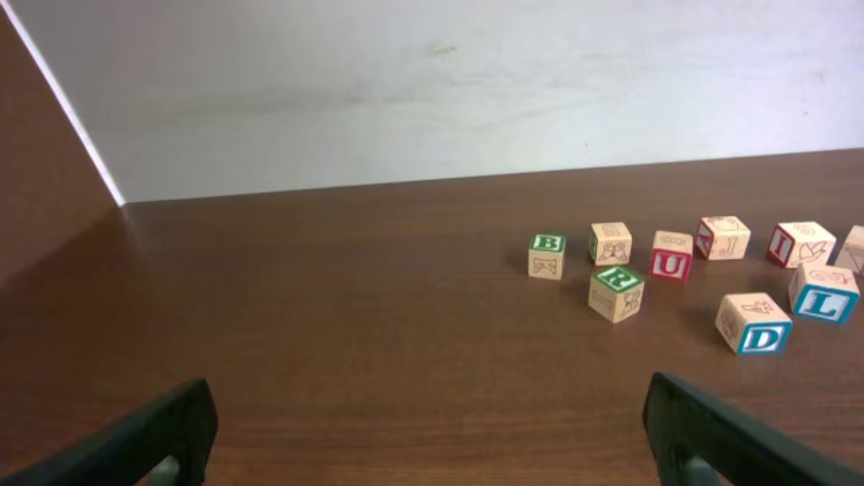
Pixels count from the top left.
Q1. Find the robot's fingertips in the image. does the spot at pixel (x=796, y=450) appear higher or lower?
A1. lower

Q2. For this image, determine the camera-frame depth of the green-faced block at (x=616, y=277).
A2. ~0.35 metres

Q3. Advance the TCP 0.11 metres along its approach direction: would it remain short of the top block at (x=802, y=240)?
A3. yes

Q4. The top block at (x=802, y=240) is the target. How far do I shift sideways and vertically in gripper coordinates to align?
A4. 0.31 metres right / 0.08 metres down

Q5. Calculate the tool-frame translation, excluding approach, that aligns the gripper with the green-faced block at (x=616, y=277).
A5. 0.15 metres right / 0.10 metres down

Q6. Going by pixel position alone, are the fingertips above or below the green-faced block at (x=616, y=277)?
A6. below

